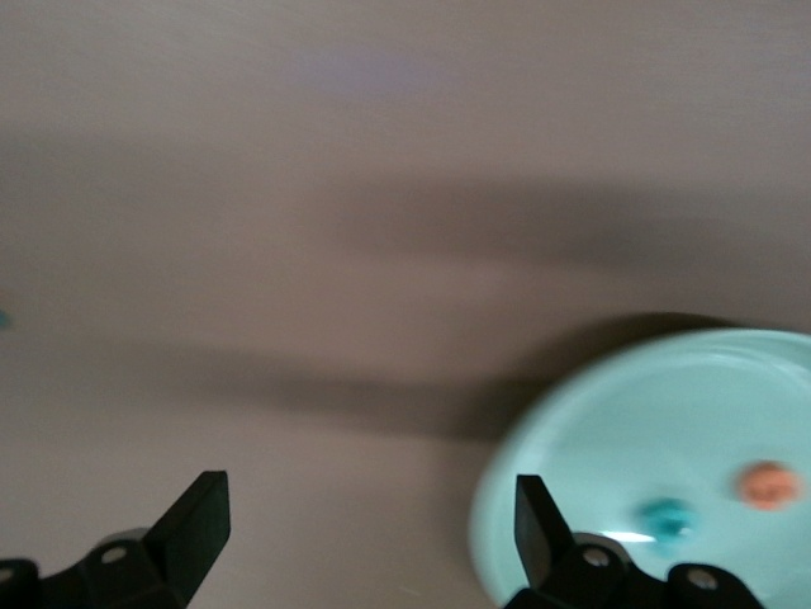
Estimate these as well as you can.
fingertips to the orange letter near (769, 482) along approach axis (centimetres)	6.9
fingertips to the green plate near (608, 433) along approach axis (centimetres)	6.4
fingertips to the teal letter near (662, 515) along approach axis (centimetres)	7.2
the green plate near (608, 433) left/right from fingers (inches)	right: 4.2
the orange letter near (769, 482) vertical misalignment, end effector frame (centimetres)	down: 3.5
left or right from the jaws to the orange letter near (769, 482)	right
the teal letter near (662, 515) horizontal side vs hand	right
